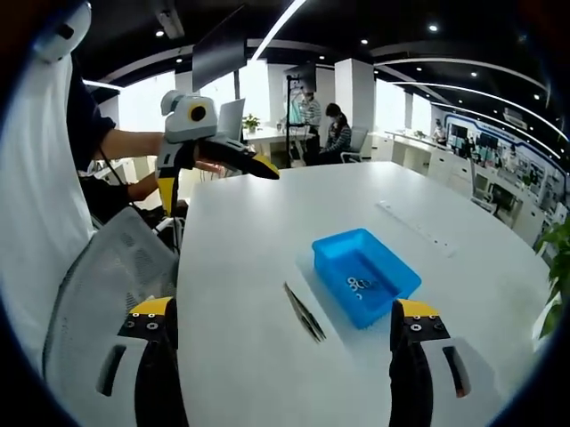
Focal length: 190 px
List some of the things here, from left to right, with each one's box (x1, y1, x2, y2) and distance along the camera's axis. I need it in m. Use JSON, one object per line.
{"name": "computer monitor", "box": [217, 99, 245, 141], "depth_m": 0.864}
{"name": "green potted plant", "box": [243, 114, 260, 133], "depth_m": 2.891}
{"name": "white office desk", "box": [243, 127, 307, 160], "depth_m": 2.139}
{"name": "metal tweezers", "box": [284, 282, 326, 342], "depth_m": 0.242}
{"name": "computer monitor", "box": [284, 63, 317, 93], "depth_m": 1.522}
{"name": "blue plastic tray", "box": [313, 229, 421, 328], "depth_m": 0.307}
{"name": "gray mesh chair", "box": [340, 126, 369, 163], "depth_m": 2.098}
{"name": "white office desk", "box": [386, 132, 451, 174], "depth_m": 2.629}

